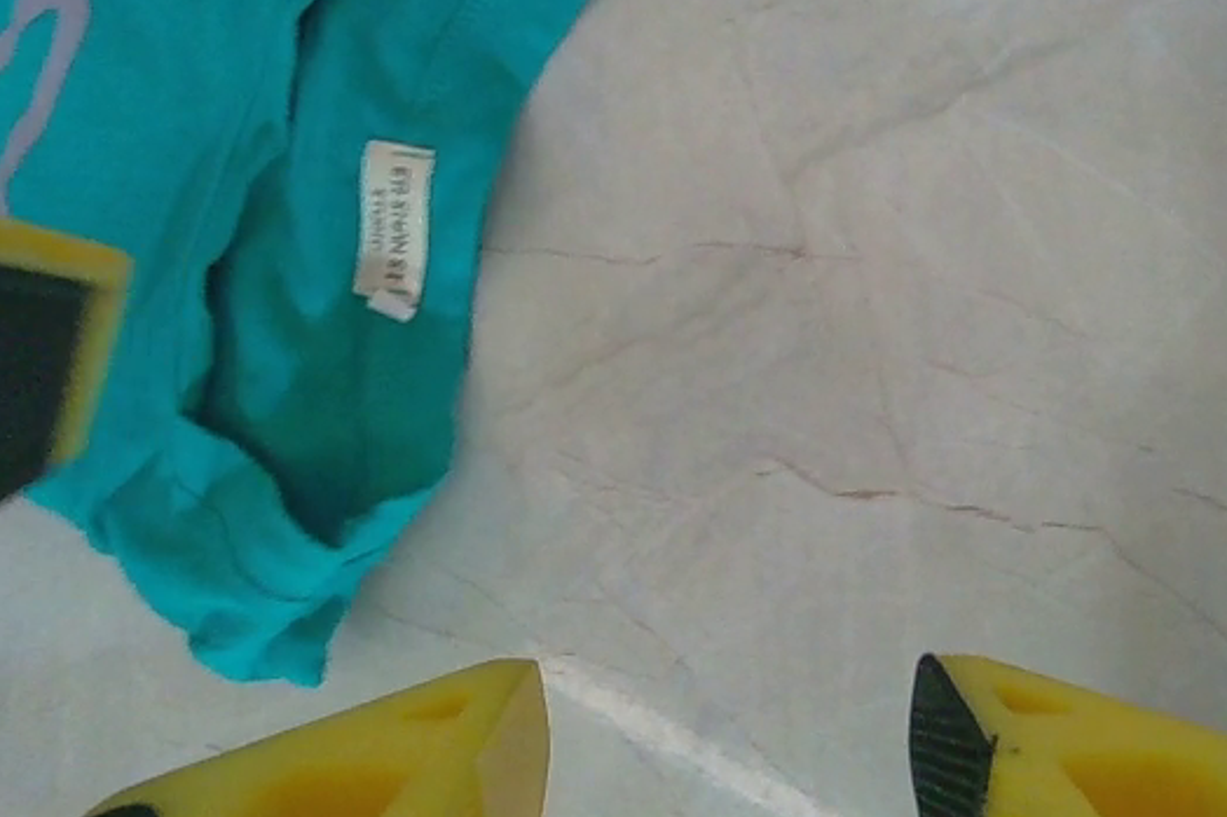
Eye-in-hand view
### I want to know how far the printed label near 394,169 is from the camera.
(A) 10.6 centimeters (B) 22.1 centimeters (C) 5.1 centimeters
(B)

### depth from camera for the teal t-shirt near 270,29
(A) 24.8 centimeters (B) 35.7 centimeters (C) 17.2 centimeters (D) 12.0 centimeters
(A)

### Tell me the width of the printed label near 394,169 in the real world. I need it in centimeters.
1.6 centimeters.

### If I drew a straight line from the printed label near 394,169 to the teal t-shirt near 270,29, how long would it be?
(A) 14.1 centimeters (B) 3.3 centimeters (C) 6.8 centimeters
(C)

